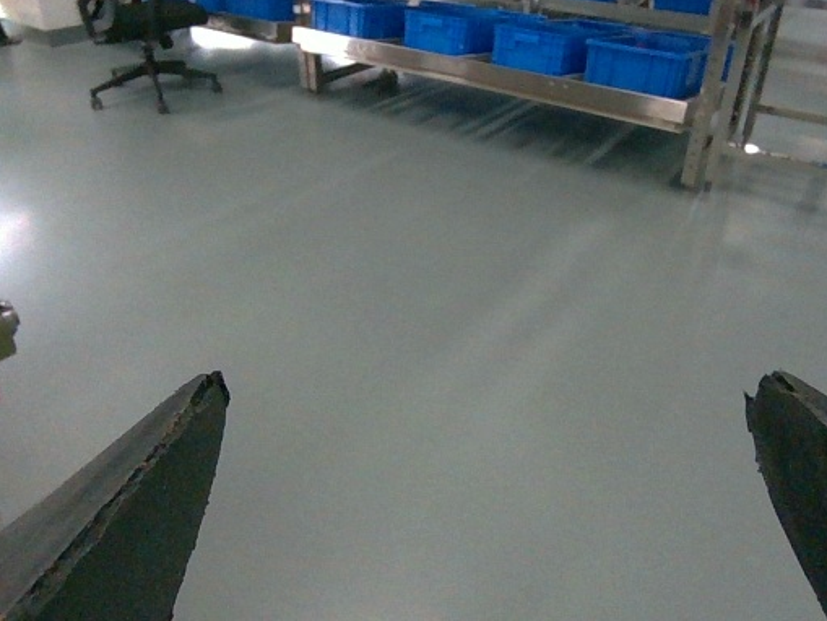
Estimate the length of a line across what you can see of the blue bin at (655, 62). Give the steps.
Real span ≈ 41.1 cm
Edge pixels: (588, 53), (704, 70)
Apparent span = √((704 - 588)² + (70 - 53)²) = 117 px
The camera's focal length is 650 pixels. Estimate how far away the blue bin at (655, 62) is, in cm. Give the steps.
Distance = focal length · real span / apparent span = 650 · 41.1 / 117 = 228.3 cm
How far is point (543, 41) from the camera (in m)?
2.422
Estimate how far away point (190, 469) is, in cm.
8.6
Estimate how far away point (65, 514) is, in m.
0.068
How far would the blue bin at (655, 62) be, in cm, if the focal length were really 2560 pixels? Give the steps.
Distance = focal length · real span / apparent span = 2560 · 41.1 / 117 = 899.3 cm
